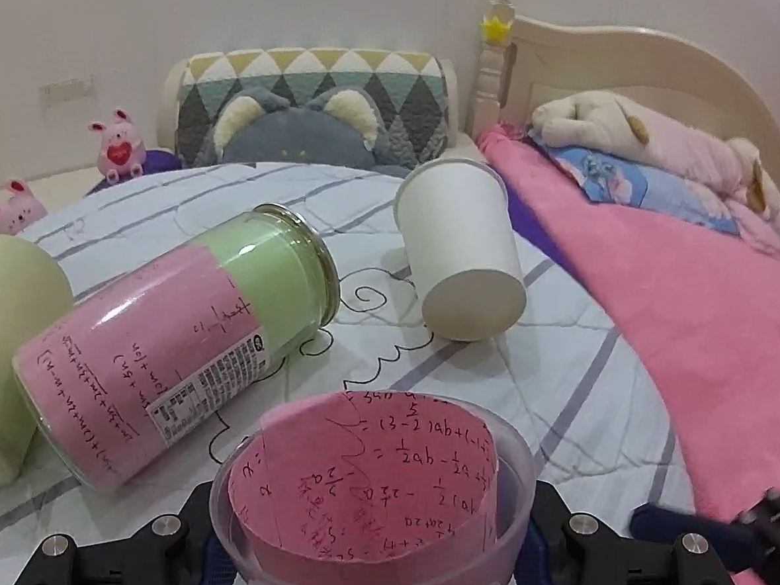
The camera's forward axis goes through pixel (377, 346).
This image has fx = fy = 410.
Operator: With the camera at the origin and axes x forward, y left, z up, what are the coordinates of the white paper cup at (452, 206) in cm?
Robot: [19.5, -4.1, 6.6]
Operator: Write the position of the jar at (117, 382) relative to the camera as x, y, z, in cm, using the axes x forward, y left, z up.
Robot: [11.0, 8.0, -1.4]
